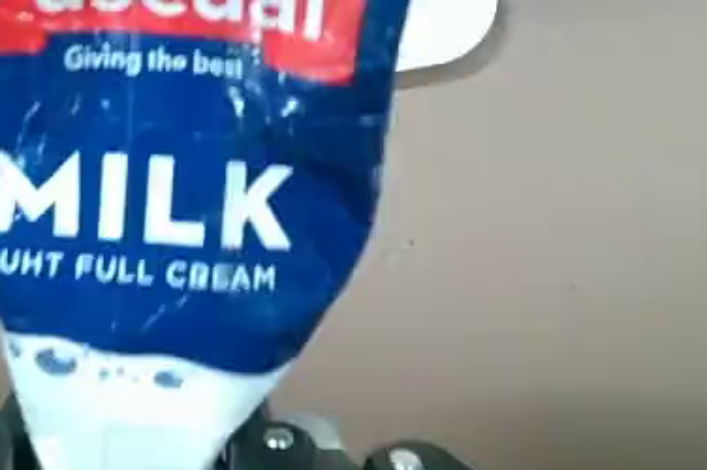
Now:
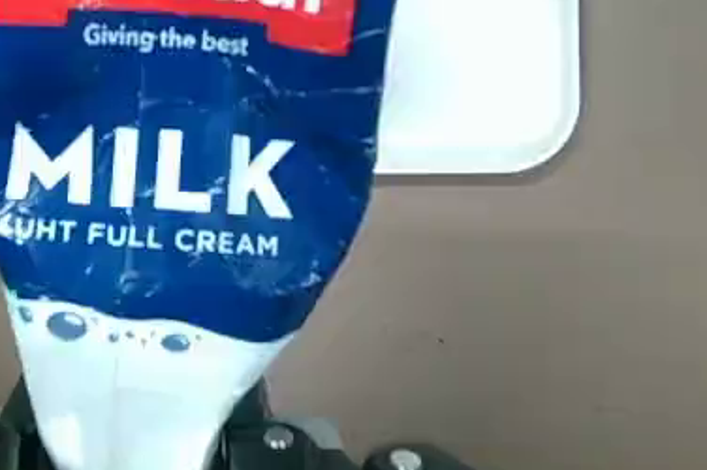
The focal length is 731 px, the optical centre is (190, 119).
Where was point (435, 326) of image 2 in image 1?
[403, 230]
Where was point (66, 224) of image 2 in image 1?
moved
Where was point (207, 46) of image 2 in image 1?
moved
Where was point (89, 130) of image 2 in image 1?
moved
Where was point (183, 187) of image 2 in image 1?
moved
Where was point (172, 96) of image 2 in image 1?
moved
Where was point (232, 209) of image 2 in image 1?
moved
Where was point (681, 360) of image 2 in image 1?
[642, 227]
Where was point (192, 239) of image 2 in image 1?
moved
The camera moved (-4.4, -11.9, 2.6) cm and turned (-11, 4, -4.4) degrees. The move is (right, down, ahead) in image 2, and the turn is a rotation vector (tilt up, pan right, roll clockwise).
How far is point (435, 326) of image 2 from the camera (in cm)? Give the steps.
Same point in image 1: (403, 230)
Lens distortion: small
Without the rotation = (403, 230) rotated by (11, -4, 4.4) degrees = (343, 102)
Parallax in y = 102 − 326 = -224 px
Pixels from centre = 102 − 119 = -17 px
Depth = (focal length × move down − pixels from centre × move ahead) ÷ parallax = (731 × (-11.9) − (-17) × 2.6) ÷ (-224) = (-8698.9 − (-44.2)) ÷ (-224) = -8654.7 ÷ (-224) = 38.6 cm
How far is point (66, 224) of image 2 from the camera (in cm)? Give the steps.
Same point in image 1: it moved, so can't triangulate
Depth by eye ≈ 9.9 cm
